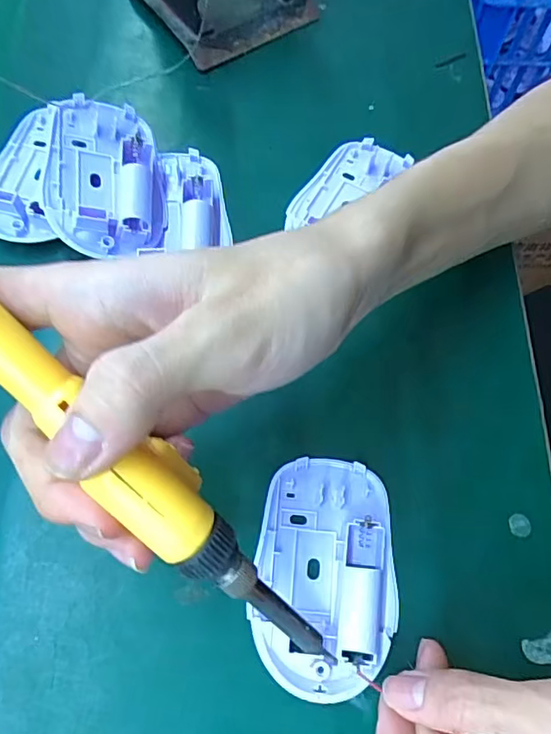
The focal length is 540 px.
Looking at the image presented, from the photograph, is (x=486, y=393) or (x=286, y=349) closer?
(x=286, y=349)

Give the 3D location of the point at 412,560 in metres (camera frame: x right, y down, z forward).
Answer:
(0.062, 0.088, 0.241)

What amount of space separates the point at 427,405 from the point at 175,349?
0.551ft

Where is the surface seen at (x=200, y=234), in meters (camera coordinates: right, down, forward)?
(-0.040, -0.070, 0.295)

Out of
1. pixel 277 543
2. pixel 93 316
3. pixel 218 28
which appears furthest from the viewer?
pixel 218 28

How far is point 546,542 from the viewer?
245 millimetres

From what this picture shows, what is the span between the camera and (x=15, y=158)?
0.305 m

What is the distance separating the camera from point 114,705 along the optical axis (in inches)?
8.15

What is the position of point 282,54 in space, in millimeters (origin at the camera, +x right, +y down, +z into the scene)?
(4, -197, 357)

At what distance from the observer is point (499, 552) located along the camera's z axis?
0.243 m

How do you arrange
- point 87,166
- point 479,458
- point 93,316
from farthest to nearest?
1. point 87,166
2. point 479,458
3. point 93,316

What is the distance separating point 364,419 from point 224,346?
5.39 inches

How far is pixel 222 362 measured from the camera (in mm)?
142

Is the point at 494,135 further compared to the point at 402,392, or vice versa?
the point at 402,392

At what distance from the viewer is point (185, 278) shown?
157 mm

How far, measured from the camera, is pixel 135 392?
12.9 centimetres

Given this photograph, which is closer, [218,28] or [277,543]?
[277,543]

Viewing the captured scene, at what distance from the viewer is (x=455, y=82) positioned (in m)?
0.365

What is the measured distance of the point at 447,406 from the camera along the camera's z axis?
0.882 feet

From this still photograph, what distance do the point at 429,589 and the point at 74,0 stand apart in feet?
1.369

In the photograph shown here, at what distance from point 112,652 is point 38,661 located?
0.097 feet

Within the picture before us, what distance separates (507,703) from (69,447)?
161mm

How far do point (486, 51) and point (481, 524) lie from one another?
1.608ft
